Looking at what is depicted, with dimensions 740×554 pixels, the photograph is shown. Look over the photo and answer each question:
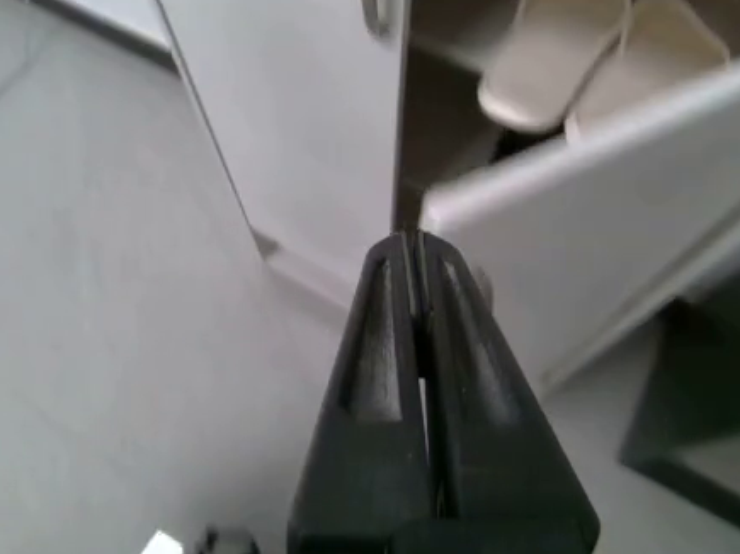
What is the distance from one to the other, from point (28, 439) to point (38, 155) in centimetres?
60.1

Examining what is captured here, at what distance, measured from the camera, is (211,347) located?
98.5cm

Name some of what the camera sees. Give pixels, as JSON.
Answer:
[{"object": "partly open cabinet door", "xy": [717, 172]}]

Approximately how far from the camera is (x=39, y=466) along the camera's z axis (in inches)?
37.18

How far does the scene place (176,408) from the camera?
3.133 feet

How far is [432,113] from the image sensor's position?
0.77 meters

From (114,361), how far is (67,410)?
0.377 ft

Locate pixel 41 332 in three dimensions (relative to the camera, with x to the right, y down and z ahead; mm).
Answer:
(-607, 102, 1026)

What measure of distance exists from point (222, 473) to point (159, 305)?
327mm

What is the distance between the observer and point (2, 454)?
0.96 m

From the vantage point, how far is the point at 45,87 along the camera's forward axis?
1245mm

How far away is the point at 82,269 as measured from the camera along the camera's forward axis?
1.06 meters

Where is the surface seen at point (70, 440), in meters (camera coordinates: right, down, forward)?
(-0.516, 0.283, 0.954)

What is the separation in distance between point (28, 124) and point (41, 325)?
1.621 ft

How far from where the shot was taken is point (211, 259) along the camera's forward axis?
1057 mm
